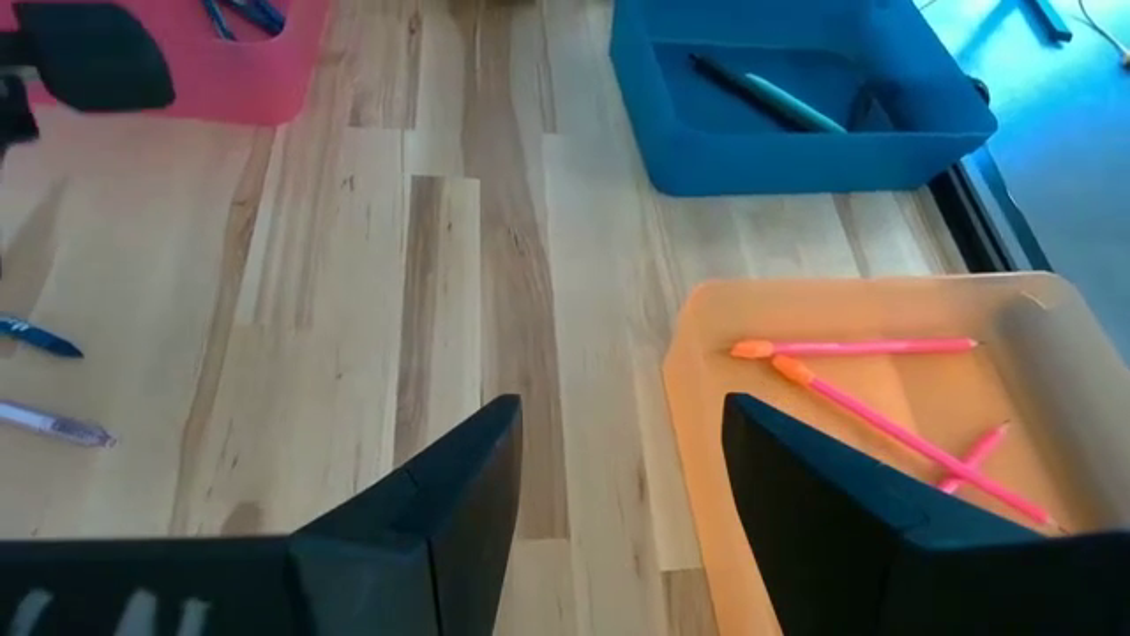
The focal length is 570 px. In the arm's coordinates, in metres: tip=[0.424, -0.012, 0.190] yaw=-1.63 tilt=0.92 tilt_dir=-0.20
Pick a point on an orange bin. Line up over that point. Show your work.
Orange bin: pixel (751, 534)
Going straight down, the gripper lands at: (528, 568)
Gap right in the picture: about 0.017 m
Gap up in the picture: about -0.023 m (measured in the arm's xy plane; from this camera angle, the point appears above the landing spot)
Picture right, in the arm's axes = (cos(yaw), sin(yaw)) = (cos(-1.63), sin(-1.63)) = (-0.059, -0.998)
Picture up, in the arm's axes = (-sin(yaw), cos(yaw)) = (0.998, -0.059)
Move = gap right * picture right + gap up * picture up = 0.017 * (-0.059, -0.998) + (-0.023) * (0.998, -0.059) = (-0.024, -0.016) m
Goal = tip + move = (0.424, -0.012) + (-0.024, -0.016) = (0.400, -0.028) m
Distance to move = sqrt((-0.024)^2 + (-0.016)^2) = 0.029 m
Lined up already (within 0.02 m)? 0.029 >= 0.02, so no
